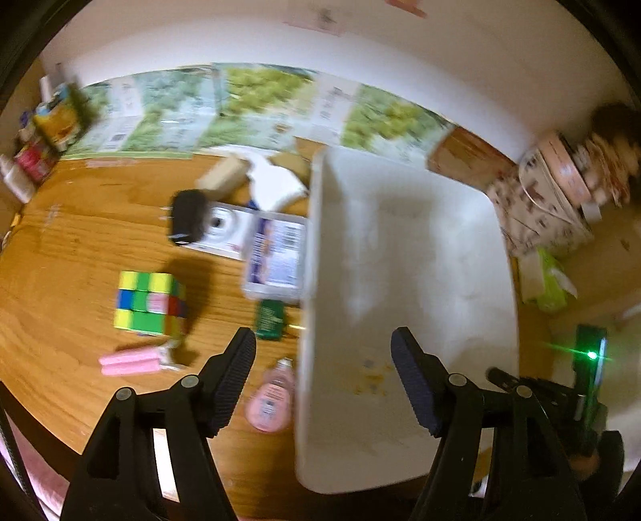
Query: How far into the scene is pixel (144,92), counting from the camera, in cm? Just the number.
Result: 25.2
Query: How far is pixel (162,364) from where the picture was taken, in cm? Just the number.
Result: 18.6
Query: When you look at this picture and think about how far things are from the camera, which would you say is nearer, pixel (473,307) or pixel (346,124)?
Result: pixel (473,307)
Query: i need the depth for pixel (394,386)
Measure in cm. Just the number.
Result: 24.7
Query: Q: distance between pixel (275,231) and pixel (162,364), in cm? Just the number.
Result: 17.5
Query: From where this photo was taken, how far away is pixel (521,253), in cm? Just the number.
Result: 35.5
Query: What distance separates pixel (275,231) from the camera, in cm? Just the number.
Result: 24.3
